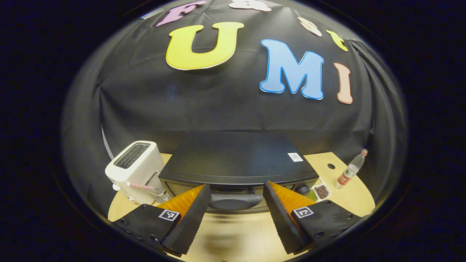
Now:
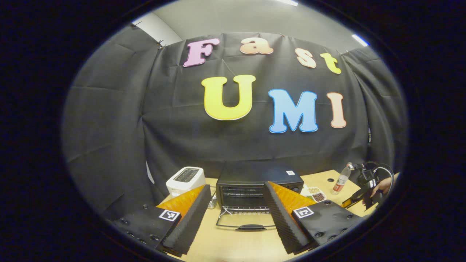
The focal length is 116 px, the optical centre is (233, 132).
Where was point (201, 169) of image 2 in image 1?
[153, 144]
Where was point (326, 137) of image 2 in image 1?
[330, 111]
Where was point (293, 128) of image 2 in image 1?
[293, 90]
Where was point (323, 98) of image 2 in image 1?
[330, 66]
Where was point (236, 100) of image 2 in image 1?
[212, 45]
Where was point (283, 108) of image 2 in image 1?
[281, 62]
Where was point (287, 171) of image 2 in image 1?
[290, 154]
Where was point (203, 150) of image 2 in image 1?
[162, 117]
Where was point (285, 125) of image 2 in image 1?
[283, 84]
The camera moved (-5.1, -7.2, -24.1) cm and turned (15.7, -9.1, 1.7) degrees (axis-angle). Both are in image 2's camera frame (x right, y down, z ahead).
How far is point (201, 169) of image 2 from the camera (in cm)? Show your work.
Match in image 1: (153, 144)
Lens distortion: too large to triangulate
Estimated depth ≈ 58.2 cm
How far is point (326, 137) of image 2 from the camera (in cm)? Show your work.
Match in image 1: (330, 111)
Lens distortion: too large to triangulate
Estimated depth ≈ 65.4 cm
